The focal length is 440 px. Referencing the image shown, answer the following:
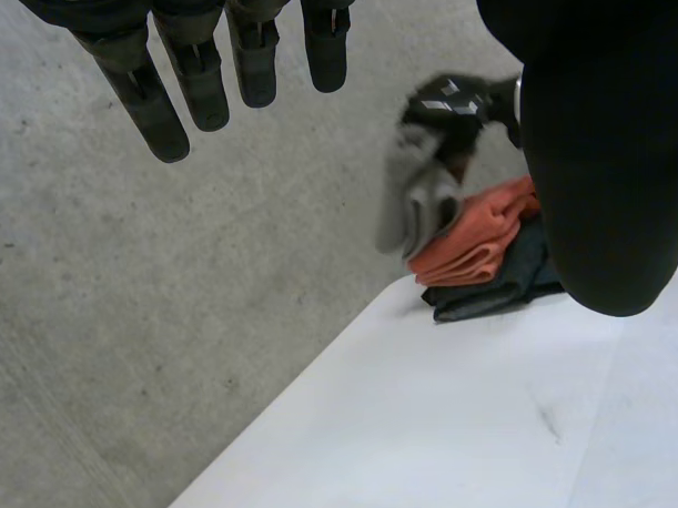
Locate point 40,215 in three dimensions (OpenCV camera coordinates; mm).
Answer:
(-424, -54, 615)

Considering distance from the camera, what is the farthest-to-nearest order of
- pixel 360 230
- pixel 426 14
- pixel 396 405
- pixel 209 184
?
pixel 426 14
pixel 360 230
pixel 209 184
pixel 396 405

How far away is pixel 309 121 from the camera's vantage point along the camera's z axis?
97.1 cm

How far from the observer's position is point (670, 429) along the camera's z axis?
0.292 metres

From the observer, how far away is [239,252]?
79.0 centimetres

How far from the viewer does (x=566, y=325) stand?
0.462 meters

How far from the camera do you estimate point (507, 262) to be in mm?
556

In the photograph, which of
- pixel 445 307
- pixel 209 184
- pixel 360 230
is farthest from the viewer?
pixel 360 230

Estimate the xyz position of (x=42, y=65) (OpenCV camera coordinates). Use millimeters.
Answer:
(-453, -288, 664)

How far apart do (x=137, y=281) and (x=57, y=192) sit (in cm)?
17.0

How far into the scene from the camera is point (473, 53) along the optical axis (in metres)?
1.516

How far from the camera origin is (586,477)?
0.968 ft

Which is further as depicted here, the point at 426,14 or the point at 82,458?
the point at 426,14

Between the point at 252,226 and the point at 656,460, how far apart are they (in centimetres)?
68.1

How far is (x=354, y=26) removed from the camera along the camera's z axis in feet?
3.772

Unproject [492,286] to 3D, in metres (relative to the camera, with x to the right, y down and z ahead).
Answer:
(0.199, 0.043, 0.566)

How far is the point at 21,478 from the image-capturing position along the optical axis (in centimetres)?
53.7

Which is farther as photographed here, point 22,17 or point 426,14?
point 426,14

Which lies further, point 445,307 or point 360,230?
point 360,230

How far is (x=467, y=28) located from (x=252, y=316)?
1329mm

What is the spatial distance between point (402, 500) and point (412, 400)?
0.465ft

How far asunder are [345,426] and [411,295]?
13.82 inches

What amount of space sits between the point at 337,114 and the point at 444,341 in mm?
644
